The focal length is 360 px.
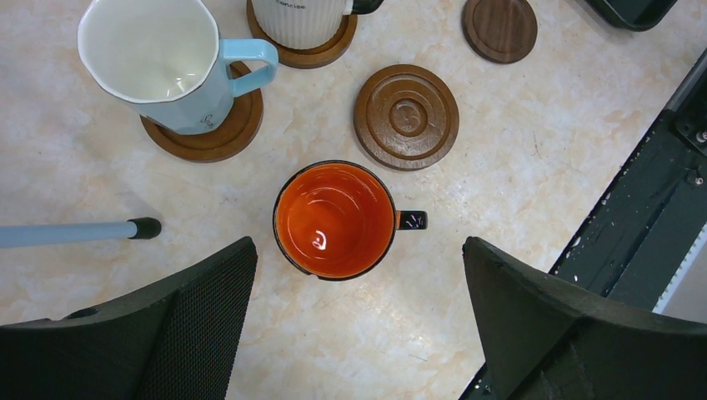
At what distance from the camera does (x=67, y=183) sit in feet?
1.04

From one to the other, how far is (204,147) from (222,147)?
0.050 ft

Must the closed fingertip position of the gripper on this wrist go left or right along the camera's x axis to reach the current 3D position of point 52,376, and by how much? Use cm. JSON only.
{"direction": "left", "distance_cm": 4.6}

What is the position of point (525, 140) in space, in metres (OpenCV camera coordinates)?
(0.183, -0.066, 0.396)

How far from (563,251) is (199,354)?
1.309 feet

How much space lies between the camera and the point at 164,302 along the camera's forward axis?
81 mm

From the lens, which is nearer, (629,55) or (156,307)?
(156,307)

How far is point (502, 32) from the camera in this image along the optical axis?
0.40m

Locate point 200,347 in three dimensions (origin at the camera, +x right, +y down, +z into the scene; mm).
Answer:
(-43, 39, 96)

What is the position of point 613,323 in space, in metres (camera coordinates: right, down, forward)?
(0.046, 0.022, 0.064)

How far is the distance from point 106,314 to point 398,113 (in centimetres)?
32.8

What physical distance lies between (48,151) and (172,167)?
0.343 feet

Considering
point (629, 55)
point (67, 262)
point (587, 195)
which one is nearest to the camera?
point (67, 262)

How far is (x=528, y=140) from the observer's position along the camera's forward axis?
39.7 cm

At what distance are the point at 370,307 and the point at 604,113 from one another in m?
0.35

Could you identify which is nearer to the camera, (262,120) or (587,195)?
(262,120)

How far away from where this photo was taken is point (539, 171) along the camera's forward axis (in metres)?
0.40

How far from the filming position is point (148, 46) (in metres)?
0.27

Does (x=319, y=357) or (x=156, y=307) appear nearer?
(x=156, y=307)

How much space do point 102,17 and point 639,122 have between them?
21.01 inches

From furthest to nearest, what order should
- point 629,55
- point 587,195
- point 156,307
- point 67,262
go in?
point 629,55 > point 587,195 > point 67,262 > point 156,307

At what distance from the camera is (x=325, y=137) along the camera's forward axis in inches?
14.14

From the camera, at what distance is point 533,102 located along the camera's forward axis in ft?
1.32

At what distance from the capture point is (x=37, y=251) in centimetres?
30.8

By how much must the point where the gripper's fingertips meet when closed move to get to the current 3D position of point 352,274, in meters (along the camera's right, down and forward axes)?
(-0.005, 0.034, 0.109)

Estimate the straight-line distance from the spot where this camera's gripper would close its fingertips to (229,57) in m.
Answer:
0.17

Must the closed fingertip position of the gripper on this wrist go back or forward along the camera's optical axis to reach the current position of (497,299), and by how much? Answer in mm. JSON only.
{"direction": "back", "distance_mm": 35}
